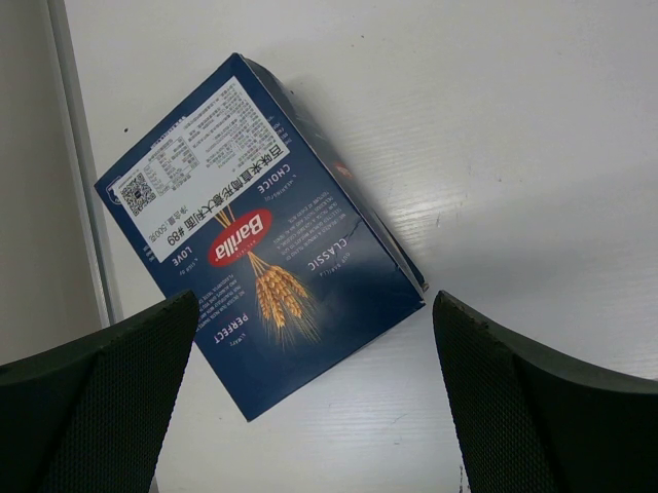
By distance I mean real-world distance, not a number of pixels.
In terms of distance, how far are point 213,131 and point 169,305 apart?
0.160 metres

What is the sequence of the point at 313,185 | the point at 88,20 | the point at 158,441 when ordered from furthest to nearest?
the point at 88,20
the point at 313,185
the point at 158,441

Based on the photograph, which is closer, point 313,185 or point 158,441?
point 158,441

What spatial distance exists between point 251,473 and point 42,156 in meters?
0.355

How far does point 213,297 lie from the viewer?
0.254 metres

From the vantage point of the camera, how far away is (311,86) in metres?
0.312

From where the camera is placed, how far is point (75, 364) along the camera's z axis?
3.19 inches

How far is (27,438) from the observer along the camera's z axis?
6.6 centimetres

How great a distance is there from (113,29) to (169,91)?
0.083 m

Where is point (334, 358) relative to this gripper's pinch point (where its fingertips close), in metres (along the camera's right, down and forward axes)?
(0.009, 0.047, 0.089)

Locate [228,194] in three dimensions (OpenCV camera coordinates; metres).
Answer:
(-0.062, -0.035, 0.251)

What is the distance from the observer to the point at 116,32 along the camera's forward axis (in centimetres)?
35.5

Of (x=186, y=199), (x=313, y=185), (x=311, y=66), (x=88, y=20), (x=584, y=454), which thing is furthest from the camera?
(x=88, y=20)

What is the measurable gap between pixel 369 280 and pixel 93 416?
6.51 inches

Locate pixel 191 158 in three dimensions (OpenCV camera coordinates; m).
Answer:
(-0.088, -0.059, 0.258)

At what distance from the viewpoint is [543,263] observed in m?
0.275

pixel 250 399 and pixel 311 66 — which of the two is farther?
pixel 311 66

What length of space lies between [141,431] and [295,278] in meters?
0.143

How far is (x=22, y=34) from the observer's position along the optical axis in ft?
1.281

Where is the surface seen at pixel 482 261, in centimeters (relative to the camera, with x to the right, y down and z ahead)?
(10.9, 0.8, 28.5)

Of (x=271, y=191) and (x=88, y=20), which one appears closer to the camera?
(x=271, y=191)

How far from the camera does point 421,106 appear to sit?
0.291m

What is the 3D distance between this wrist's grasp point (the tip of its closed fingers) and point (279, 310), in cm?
10.0

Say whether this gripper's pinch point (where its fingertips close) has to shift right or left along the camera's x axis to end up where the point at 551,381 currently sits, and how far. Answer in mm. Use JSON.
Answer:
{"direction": "right", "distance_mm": 44}

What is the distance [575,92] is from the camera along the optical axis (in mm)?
265

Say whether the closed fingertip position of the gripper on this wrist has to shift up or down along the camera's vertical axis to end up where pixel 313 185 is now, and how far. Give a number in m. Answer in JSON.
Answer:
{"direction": "up", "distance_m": 0.055}

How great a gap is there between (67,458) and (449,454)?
0.284 meters
